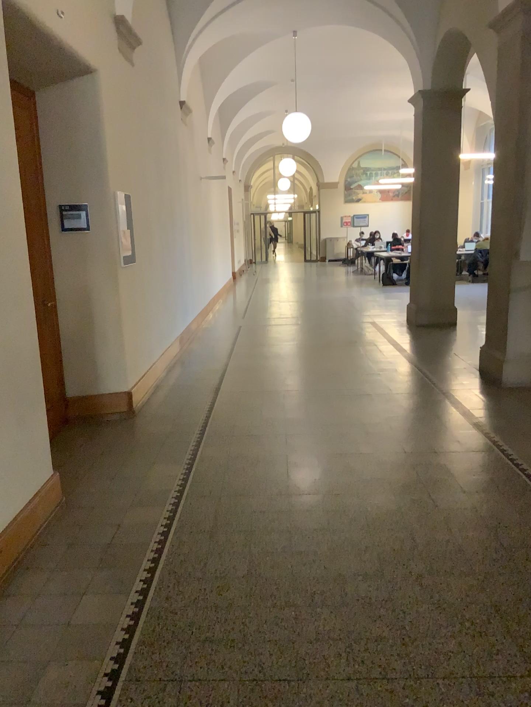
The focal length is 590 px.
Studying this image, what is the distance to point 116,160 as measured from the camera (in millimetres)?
4766

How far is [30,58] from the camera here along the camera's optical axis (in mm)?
3600

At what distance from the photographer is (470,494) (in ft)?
10.8

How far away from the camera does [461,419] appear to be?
4.47m

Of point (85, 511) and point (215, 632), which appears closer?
point (215, 632)

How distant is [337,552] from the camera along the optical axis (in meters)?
2.77

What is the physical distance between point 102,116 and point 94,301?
1.41 m

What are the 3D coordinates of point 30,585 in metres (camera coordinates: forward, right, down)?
(2.57, -1.02, 1.05)

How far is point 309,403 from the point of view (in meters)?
4.98

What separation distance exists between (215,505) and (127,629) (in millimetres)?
1042

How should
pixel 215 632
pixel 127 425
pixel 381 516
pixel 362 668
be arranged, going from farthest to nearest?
1. pixel 127 425
2. pixel 381 516
3. pixel 215 632
4. pixel 362 668

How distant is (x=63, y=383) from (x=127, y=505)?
5.93 feet

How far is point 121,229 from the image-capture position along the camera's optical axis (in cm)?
475

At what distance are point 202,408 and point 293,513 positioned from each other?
1931mm

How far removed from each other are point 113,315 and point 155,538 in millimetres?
2287

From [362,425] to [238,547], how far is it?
1.89 meters

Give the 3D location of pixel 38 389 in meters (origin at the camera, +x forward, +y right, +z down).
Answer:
(3.02, -1.16, 0.22)

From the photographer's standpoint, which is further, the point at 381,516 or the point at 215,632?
the point at 381,516

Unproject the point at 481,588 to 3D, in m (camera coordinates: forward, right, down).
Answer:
(2.47, 0.91, 1.02)

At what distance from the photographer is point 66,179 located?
4.49m

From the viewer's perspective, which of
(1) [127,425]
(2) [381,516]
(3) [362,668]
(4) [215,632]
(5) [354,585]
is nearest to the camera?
(3) [362,668]

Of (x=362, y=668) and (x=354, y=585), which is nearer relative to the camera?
(x=362, y=668)

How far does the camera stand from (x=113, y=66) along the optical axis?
187 inches
